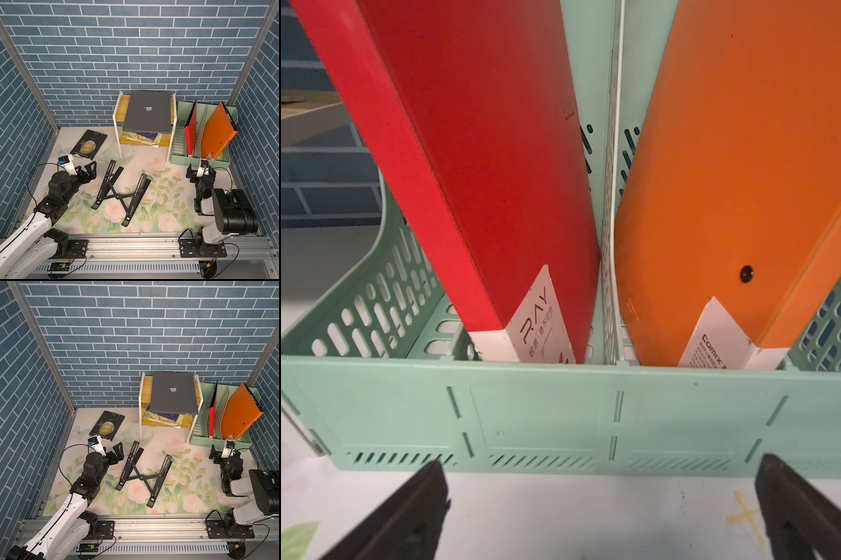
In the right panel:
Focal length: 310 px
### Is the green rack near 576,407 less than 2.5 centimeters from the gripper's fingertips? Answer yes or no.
No.

